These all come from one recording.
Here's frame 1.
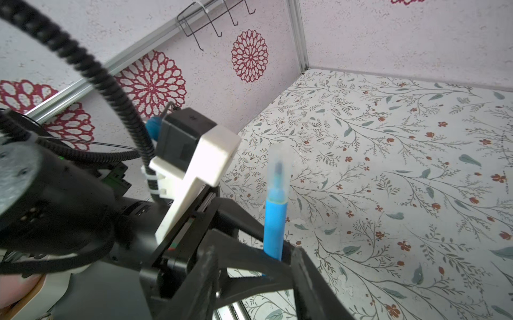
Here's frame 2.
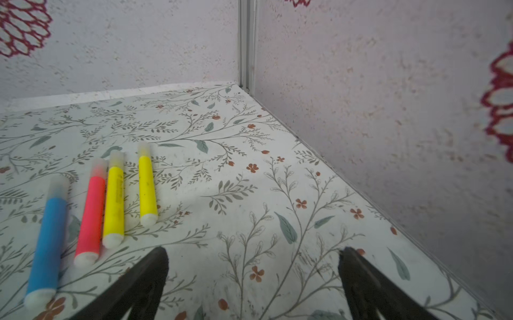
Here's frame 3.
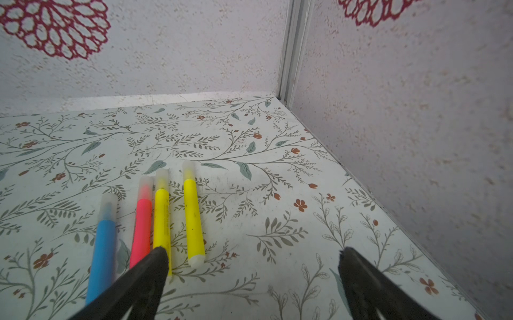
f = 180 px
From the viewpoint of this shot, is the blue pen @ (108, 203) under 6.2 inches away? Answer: no
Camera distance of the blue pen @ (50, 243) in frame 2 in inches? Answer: Close to 6.1 inches.
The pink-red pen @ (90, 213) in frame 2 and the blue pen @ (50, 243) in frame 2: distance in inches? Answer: Best guess: 1.2 inches.
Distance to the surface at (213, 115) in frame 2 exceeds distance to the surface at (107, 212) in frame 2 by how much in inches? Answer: Depth difference is 7.1 inches.
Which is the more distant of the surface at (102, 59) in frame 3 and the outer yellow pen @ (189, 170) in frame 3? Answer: The surface at (102, 59) in frame 3 is further.
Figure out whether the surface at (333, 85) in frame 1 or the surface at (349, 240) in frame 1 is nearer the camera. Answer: the surface at (349, 240) in frame 1
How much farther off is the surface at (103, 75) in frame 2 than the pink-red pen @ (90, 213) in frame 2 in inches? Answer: The surface at (103, 75) in frame 2 is 9.0 inches farther back.
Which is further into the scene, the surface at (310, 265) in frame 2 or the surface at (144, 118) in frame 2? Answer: It would be the surface at (144, 118) in frame 2.
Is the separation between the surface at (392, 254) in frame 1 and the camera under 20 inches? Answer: yes
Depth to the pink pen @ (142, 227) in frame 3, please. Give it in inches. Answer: It's roughly 7.1 inches from the lens.
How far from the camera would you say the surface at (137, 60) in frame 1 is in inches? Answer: It's roughly 19.9 inches from the lens.
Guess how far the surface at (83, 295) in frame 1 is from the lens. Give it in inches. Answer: Its depth is about 19.8 inches.
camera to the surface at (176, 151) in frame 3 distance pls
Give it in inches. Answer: The depth is 11.4 inches.
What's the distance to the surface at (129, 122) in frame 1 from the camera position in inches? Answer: The camera is 4.3 inches from the surface at (129, 122) in frame 1.
